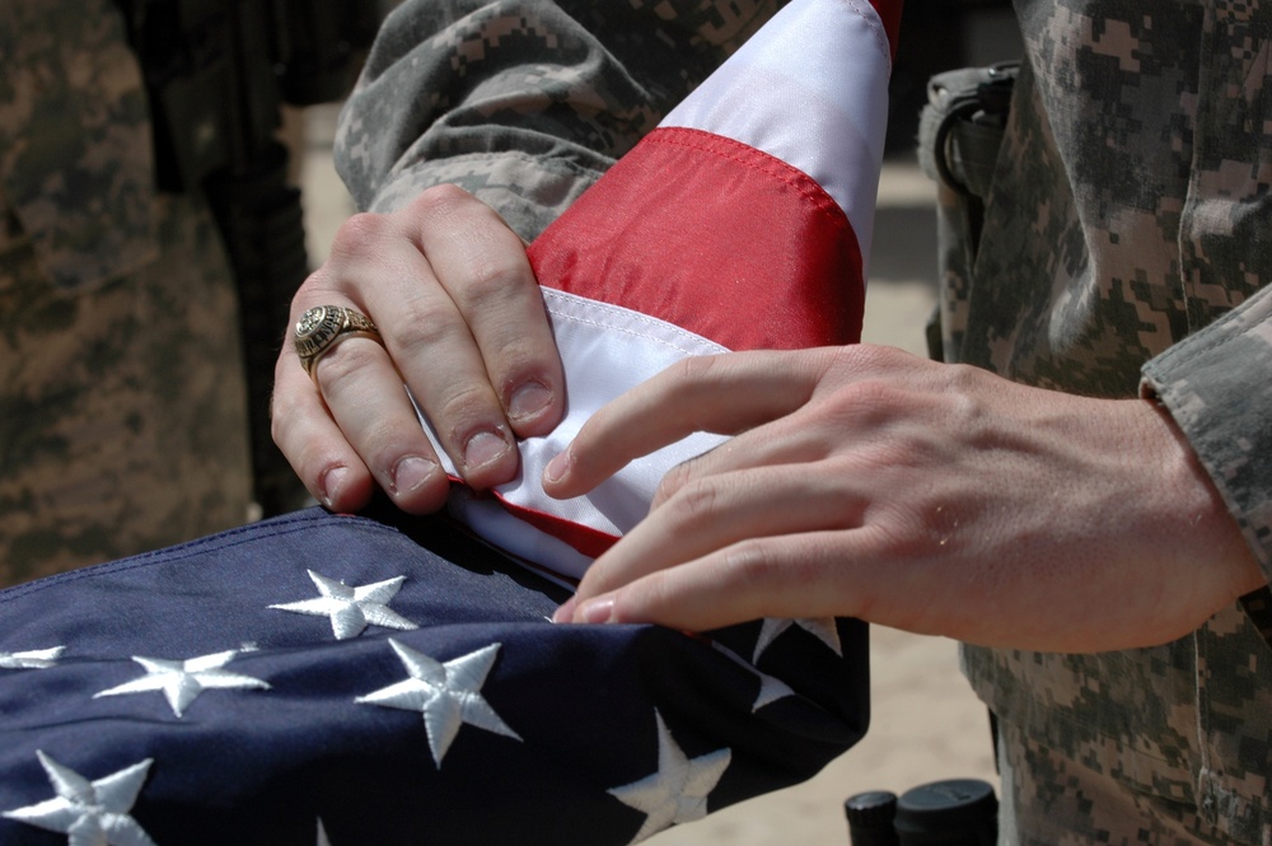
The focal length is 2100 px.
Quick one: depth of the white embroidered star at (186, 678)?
Looks like 0.474 m.
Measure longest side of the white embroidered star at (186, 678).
I'd put the white embroidered star at (186, 678) at 0.039 m.
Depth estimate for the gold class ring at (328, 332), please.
0.579 m, roughly.
